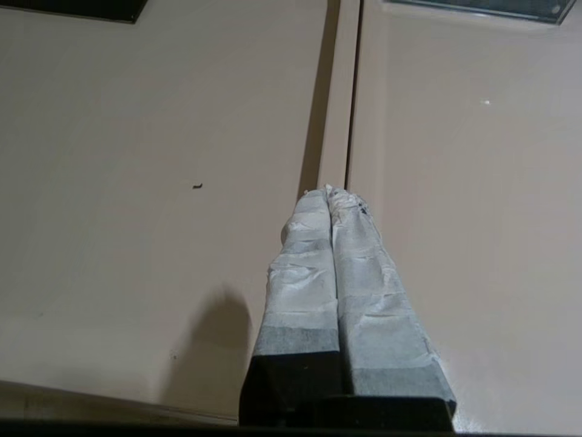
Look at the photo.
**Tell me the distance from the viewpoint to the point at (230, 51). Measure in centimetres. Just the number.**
31.7

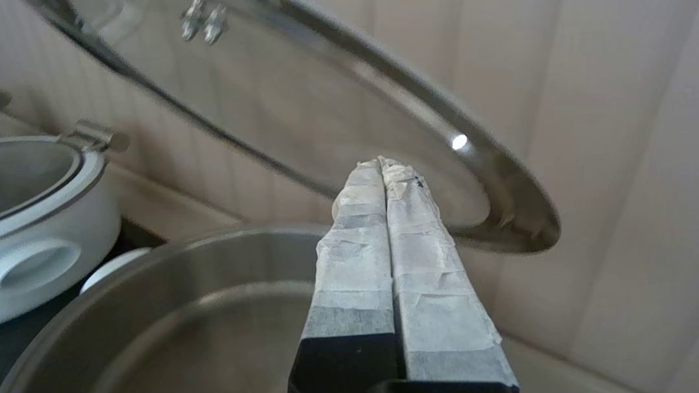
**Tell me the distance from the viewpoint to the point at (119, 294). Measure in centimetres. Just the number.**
37.3

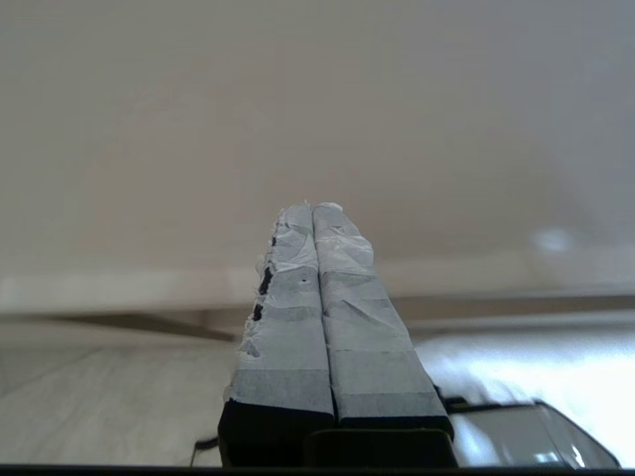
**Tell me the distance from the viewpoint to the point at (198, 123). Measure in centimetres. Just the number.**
26.2

